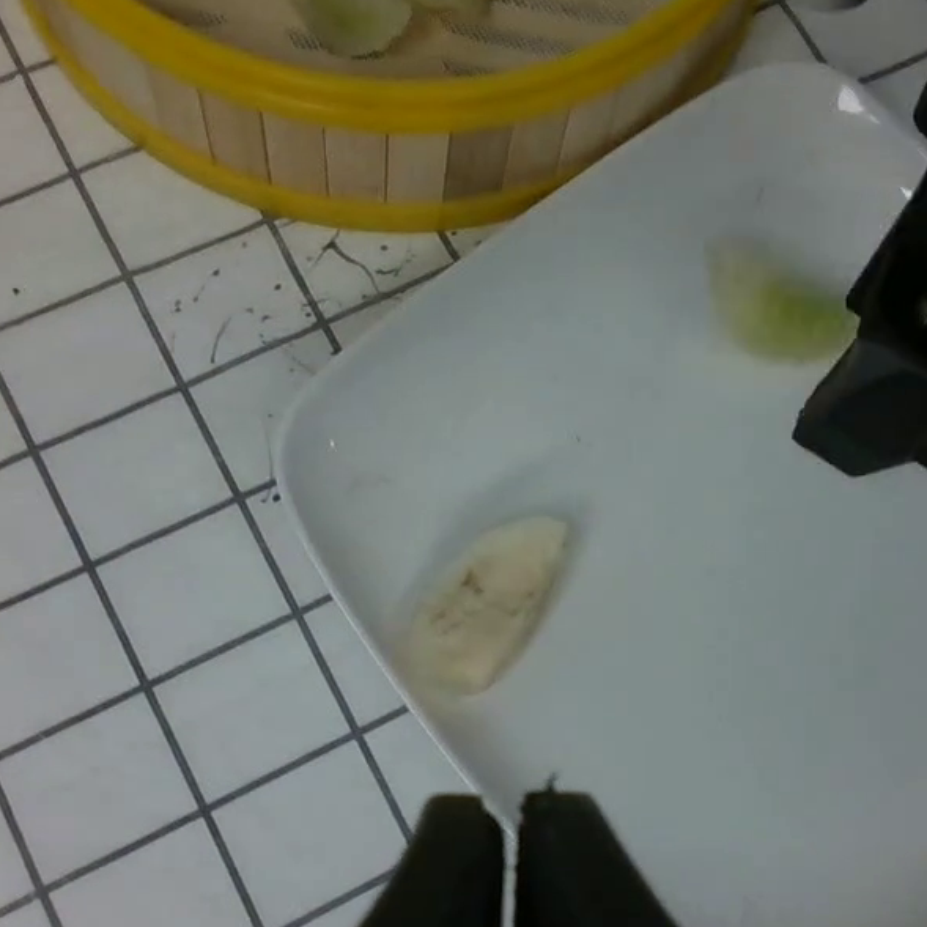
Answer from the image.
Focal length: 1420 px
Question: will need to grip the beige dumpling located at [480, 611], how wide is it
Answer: 3 cm

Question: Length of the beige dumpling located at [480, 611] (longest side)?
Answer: 5 cm

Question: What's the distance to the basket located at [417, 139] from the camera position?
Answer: 40 cm

